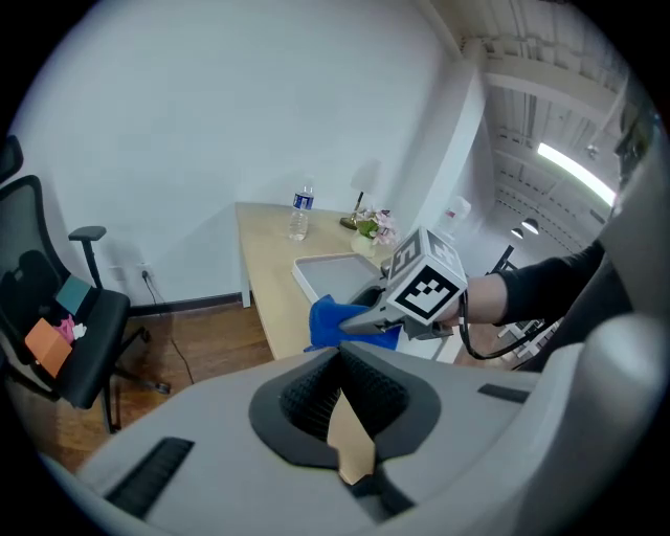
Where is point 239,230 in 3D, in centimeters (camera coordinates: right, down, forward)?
(-34.1, -12.4, 49.1)

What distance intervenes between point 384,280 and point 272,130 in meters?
0.85

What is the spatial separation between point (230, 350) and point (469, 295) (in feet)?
3.65

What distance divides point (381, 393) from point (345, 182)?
1122mm

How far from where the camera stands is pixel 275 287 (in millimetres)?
341

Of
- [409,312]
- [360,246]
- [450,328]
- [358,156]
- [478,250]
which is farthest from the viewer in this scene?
[478,250]

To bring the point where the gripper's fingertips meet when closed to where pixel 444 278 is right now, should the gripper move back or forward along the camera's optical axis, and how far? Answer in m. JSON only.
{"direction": "forward", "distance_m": 0.027}

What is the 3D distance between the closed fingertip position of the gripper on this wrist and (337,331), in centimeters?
14.7

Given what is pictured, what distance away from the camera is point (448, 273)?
134 millimetres

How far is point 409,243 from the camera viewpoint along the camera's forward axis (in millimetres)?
177

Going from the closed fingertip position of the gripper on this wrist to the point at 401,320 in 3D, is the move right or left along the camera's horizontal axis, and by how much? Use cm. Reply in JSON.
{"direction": "right", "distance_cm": 7.3}

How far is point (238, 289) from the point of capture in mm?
1020

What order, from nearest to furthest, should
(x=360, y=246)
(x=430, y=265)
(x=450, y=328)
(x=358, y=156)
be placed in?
(x=430, y=265) < (x=450, y=328) < (x=360, y=246) < (x=358, y=156)

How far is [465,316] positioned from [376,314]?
0.11m

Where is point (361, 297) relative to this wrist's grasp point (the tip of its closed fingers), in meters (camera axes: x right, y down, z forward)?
(0.034, 0.001, 0.156)

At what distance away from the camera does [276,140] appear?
2.073 feet

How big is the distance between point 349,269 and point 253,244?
11.95 inches

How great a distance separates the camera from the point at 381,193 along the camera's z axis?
1.23m

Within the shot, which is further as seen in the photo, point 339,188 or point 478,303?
point 339,188

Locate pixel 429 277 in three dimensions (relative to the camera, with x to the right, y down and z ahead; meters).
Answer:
(0.090, 0.011, 0.140)

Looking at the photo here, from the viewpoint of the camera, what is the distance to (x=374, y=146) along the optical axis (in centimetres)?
91.7

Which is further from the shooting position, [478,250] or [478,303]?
[478,250]

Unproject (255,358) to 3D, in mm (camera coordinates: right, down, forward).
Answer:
(-482, 549, 800)

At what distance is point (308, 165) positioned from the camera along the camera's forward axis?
2.611ft

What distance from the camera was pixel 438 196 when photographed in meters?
1.30

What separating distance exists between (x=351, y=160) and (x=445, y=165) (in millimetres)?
889

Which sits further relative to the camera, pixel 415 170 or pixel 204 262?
pixel 415 170
